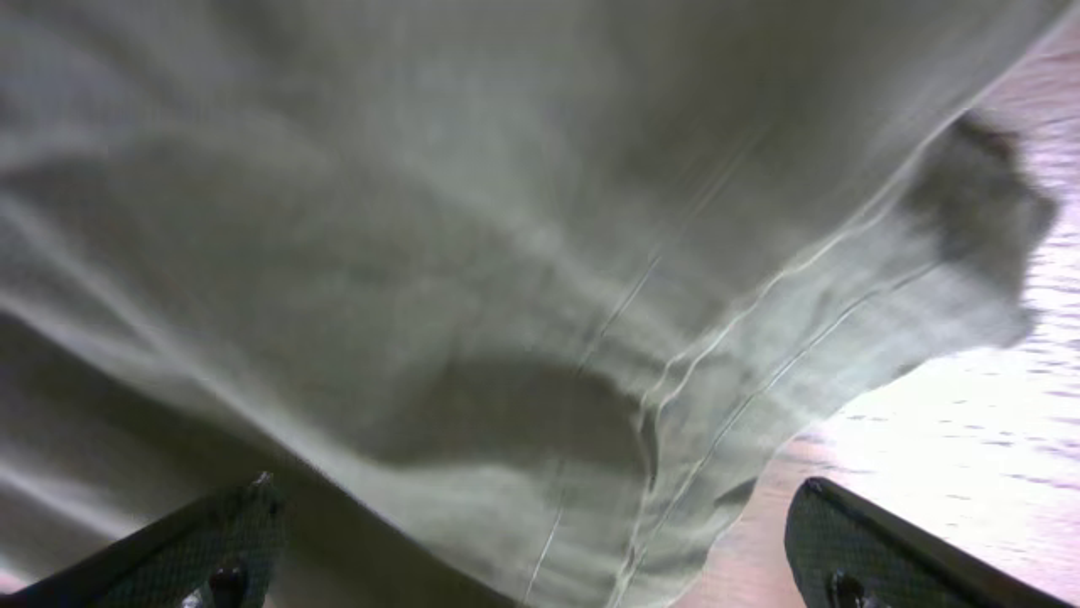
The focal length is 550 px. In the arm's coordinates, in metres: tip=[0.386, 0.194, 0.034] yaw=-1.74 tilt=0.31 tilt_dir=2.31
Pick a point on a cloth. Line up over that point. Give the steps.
Cloth: pixel (466, 259)
Where the gripper would land: (573, 330)
Gap right in the picture ≈ -0.025 m
Gap up in the picture ≈ 0.015 m
Picture right, in the arm's axes = (cos(yaw), sin(yaw)) = (cos(-1.74), sin(-1.74)) = (-0.168, -0.986)
Picture up, in the arm's axes = (-sin(yaw), cos(yaw)) = (0.986, -0.168)
Move = gap right * picture right + gap up * picture up = -0.025 * (-0.168, -0.986) + 0.015 * (0.986, -0.168) = (0.019, 0.022) m
New position = tip + move = (0.386, 0.194) + (0.019, 0.022) = (0.405, 0.216) m
Distance to move = sqrt(0.019^2 + 0.022^2) = 0.029 m
Lined up to begin with (within 0.02 m)? 0.029 >= 0.02, so no
